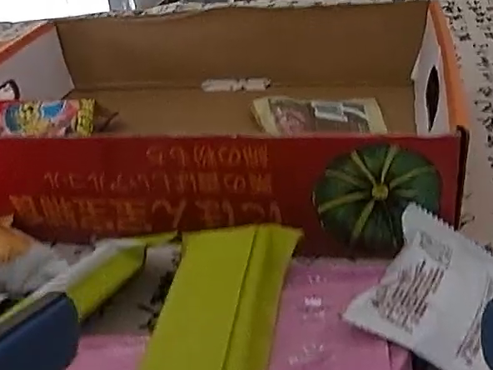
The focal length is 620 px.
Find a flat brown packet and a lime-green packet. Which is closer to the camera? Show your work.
Flat brown packet: pixel (322, 115), depth ≈ 41.9 cm
Lime-green packet: pixel (221, 327), depth ≈ 21.1 cm
Comparison: 21.1 < 41.9
Closer to the camera: lime-green packet
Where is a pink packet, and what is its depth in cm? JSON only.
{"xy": [331, 361], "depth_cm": 21.9}
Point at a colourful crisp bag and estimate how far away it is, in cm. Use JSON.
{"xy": [42, 117], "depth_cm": 41.9}
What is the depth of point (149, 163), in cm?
29.3
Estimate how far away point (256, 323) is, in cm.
22.0
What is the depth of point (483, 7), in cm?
68.8
